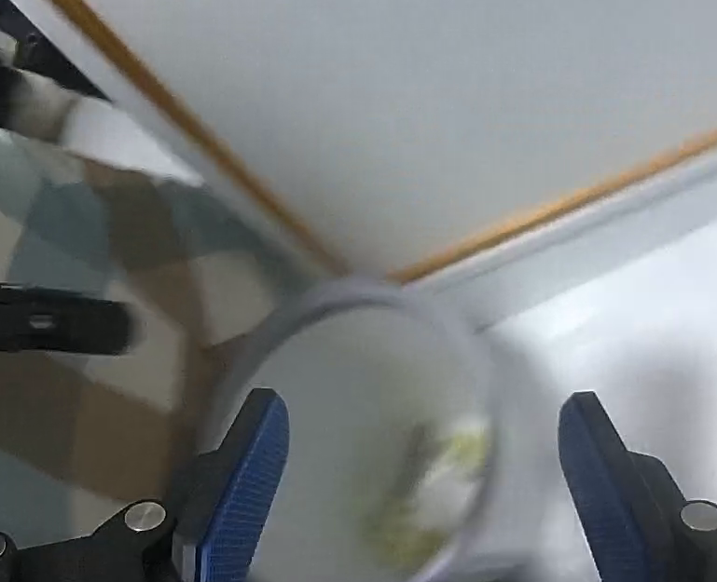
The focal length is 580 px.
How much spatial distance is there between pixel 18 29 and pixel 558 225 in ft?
1.62

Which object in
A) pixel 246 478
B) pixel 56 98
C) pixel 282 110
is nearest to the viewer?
pixel 246 478

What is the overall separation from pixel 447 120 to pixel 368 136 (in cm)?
5.0

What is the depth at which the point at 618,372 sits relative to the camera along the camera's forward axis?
0.47 meters

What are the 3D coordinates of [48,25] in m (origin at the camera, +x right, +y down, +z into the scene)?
(-0.166, -0.132, 0.244)

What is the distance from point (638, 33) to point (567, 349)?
0.973 ft

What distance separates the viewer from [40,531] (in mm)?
217

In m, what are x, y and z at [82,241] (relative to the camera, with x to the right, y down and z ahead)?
(-0.163, -0.026, 0.311)

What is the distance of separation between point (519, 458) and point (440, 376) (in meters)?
0.18

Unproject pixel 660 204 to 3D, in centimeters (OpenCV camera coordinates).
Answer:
(25.7, -7.2, 43.9)

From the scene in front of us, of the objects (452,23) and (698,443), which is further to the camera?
(698,443)

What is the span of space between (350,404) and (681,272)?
31.9 centimetres

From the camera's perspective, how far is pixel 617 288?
0.50 meters

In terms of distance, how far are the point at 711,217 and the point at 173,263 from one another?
1.527 feet

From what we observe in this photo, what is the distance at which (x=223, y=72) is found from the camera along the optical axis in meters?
0.29

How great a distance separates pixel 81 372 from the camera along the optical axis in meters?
0.28

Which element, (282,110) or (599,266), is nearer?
(282,110)

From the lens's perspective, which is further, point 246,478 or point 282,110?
point 282,110

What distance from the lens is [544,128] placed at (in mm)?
357

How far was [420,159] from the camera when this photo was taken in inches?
14.64

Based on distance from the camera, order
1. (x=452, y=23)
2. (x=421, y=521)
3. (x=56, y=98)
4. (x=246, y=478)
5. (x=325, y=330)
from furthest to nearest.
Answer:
(x=56, y=98) > (x=421, y=521) > (x=325, y=330) > (x=452, y=23) > (x=246, y=478)

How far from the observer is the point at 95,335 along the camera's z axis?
191 mm

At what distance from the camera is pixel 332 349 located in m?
0.41
